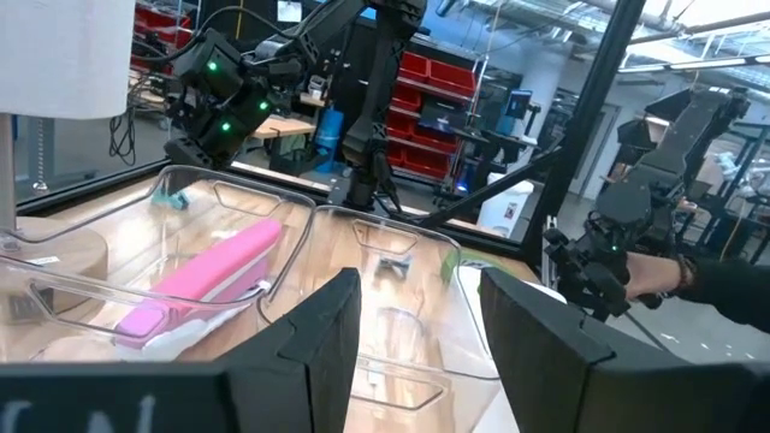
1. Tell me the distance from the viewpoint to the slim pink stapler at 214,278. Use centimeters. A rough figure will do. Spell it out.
thirty-two centimetres
